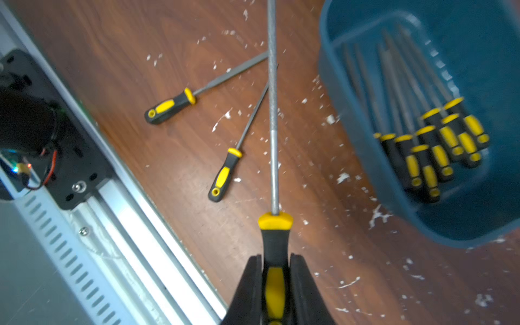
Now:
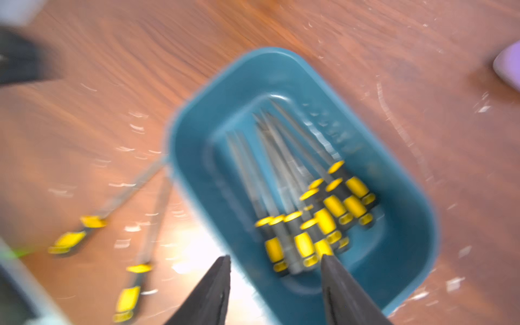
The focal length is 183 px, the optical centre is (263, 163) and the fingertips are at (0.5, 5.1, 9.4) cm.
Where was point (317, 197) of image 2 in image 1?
[432, 125]
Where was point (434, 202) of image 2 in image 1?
out of view
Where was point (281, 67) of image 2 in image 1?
out of view
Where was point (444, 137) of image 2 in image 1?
out of view
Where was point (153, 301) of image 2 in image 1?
[241, 188]
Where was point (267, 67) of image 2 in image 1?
out of view
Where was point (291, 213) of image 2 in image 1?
[403, 135]
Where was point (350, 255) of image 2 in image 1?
[451, 186]
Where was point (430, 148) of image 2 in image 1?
out of view
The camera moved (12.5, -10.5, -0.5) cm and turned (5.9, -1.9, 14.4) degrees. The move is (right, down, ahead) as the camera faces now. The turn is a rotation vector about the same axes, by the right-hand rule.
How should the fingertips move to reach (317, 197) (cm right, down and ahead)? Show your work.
In image 1: (432, 125)
Lens distortion: small
Without the rotation = (432, 125) rotated by (-5.9, 1.9, -14.4) degrees = (426, 102)
Shift in x = 426 - 317 = 109 px
Pixels from centre = 426 - 263 = 163 px
Depth = (focal length * move right - pixels from centre * move ahead) / shift = (183 * 12.5 - 163 * (-0.5)) / 109 = (2287.5 - (-81.5)) / 109 = 2369 / 109 = 21.7 cm
Right of the camera ≈ 6.4 cm
Down from the camera ≈ 3.8 cm
Offset = (right, down, depth) - fingertips = (6.4, 3.8, 21.7) - (0.5, 5.1, 9.4) = (5.9, -1.3, 12.3) cm
Between the fingers? no
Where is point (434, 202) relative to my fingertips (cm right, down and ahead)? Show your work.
In image 1: out of view, so can't triangulate
Estimated depth ≈ 21.2 cm
Right of the camera ≈ 19.9 cm
Down from the camera ≈ 4.3 cm
Offset = (right, down, depth) - fingertips = (19.9, 4.3, 21.2) - (0.5, 5.1, 9.4) = (19.4, -0.8, 11.8) cm
Between the fingers? no
